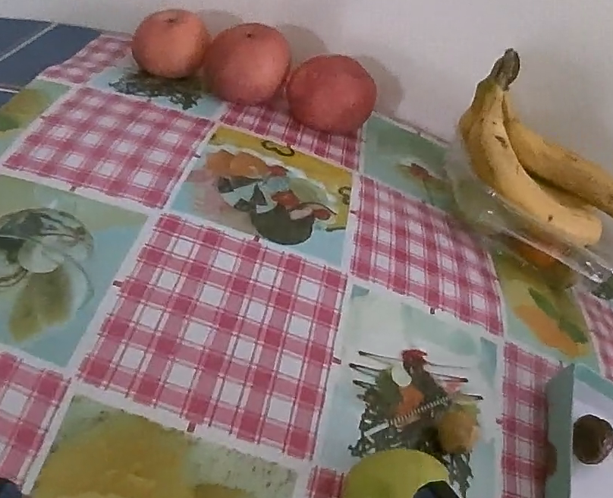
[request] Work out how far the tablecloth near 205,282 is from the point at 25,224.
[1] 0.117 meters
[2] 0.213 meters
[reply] 1
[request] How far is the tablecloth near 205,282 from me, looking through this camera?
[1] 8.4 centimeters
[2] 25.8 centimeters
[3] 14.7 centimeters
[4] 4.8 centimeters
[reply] 2
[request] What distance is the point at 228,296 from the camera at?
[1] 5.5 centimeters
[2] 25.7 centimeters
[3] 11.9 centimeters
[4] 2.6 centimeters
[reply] 2
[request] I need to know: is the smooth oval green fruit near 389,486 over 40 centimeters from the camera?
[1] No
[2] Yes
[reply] 1
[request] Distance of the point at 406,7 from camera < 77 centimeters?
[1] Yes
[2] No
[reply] 1
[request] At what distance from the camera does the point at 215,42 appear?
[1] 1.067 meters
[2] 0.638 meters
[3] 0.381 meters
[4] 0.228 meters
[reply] 3
